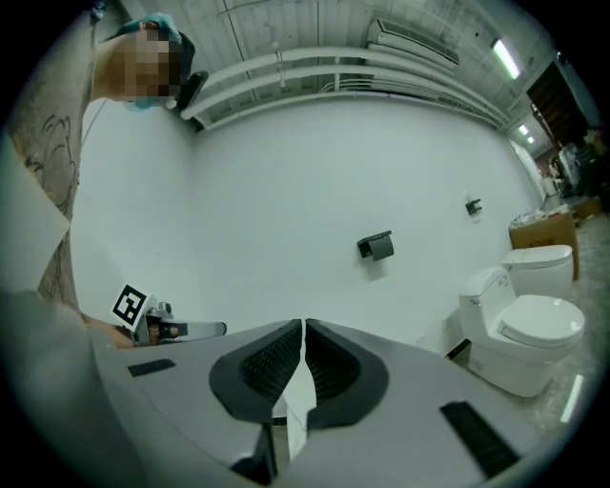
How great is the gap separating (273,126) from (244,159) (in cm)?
41.7

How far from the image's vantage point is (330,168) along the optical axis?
902 mm

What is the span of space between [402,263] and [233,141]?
5.215ft

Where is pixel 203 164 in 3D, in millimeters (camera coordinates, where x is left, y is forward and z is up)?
(874, 1003, 689)

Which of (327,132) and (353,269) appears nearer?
(353,269)

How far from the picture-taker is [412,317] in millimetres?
693

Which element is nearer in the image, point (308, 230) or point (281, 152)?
point (308, 230)

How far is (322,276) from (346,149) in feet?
3.017

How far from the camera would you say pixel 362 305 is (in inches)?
28.87

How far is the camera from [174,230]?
2.537 feet

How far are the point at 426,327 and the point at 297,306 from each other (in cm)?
83.4

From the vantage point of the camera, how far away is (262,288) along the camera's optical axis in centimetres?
79.0

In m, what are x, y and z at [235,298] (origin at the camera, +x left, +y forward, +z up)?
(0.412, 0.788, -0.332)

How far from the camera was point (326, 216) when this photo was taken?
839 millimetres

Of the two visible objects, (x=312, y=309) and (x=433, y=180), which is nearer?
(x=312, y=309)

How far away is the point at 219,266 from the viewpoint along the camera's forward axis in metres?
0.832

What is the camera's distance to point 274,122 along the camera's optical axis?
1.035 metres

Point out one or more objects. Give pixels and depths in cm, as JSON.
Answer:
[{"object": "paper holder", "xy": [376, 245], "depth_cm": 69.0}]
